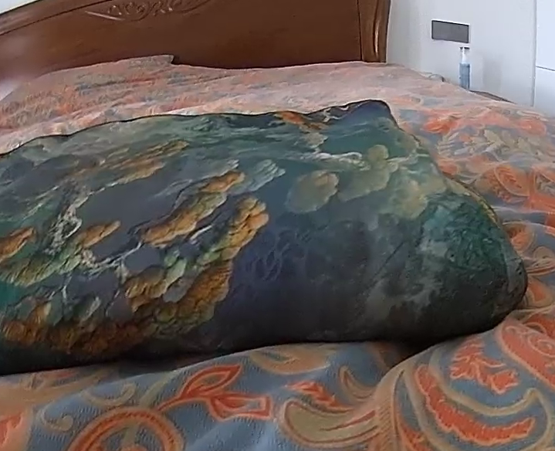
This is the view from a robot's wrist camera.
Depth order question: does pixel column 172, row 50 come after pixel column 133, row 205 going away from the camera?
Options: Yes | No
Yes
Depth order question: does pixel column 179, row 69 come after pixel column 141, row 251 going away from the camera?
Options: No | Yes
Yes
Estimate how far from the lens pixel column 285, row 357 is.
Options: 678 mm | 258 mm | 159 mm | 418 mm
159 mm
depth of pixel column 377, row 365
Options: 553 mm | 294 mm | 157 mm | 83 mm
157 mm
How far is pixel column 179, row 69 away from pixel column 377, row 365?
Options: 1469 mm | 3559 mm | 2287 mm
1469 mm
